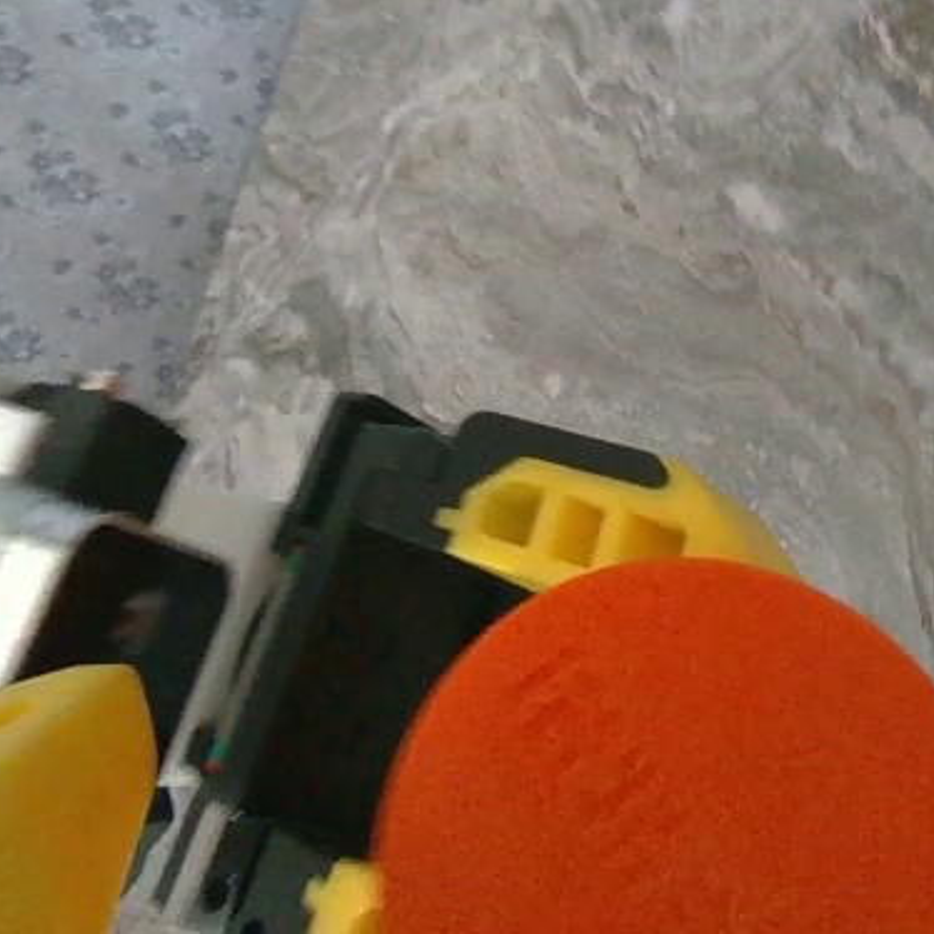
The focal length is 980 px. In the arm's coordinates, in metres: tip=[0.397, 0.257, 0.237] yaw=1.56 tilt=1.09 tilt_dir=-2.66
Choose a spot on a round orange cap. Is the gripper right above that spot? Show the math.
Round orange cap: pixel (698, 760)
Spot straight below the gripper: (573, 705)
Offset right in the image ~ 0.019 m
Offset up in the image ~ -0.006 m
Image right, in the arm's axes = (cos(yaw), sin(yaw)) = (cos(1.56), sin(1.56)) = (0.011, 1.000)
Image up, in the arm's axes = (-sin(yaw), cos(yaw)) = (-1.000, 0.011)
Move = offset right * image right + offset up * image up = 0.019 * (0.011, 1.000) + (-0.006) * (-1.000, 0.011) = (0.006, 0.019) m
Goal = tip + move = (0.397, 0.257) + (0.006, 0.019) = (0.403, 0.276) m
Distance to move = sqrt(0.006**2 + 0.019**2) = 0.01992 m
Lined up (within 0.02 m)? 0.01992 < 0.02, so yes
